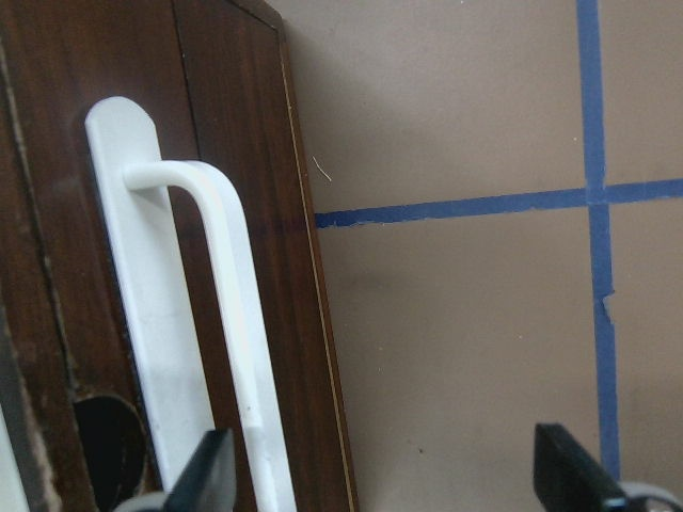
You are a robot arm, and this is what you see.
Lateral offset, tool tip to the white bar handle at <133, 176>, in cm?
For the white bar handle at <133, 176>: 7.5cm to the left.
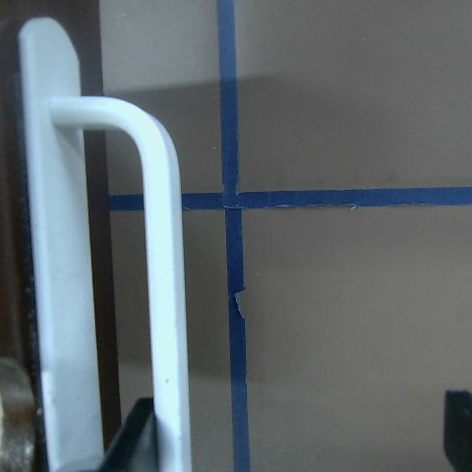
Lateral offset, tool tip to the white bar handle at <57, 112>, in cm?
For the white bar handle at <57, 112>: 7.6cm to the left.
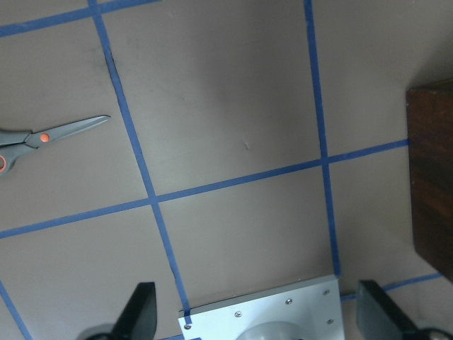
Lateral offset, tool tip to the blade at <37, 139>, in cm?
For the blade at <37, 139>: 24.5cm to the left.
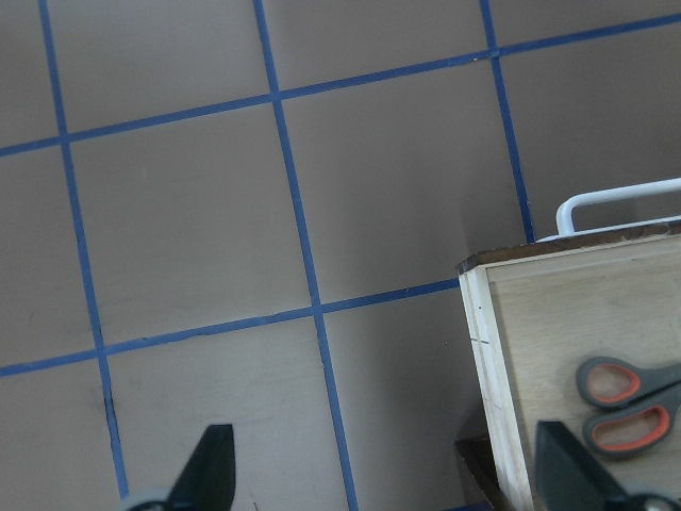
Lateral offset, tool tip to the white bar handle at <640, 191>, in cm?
For the white bar handle at <640, 191>: 22.3cm to the right.
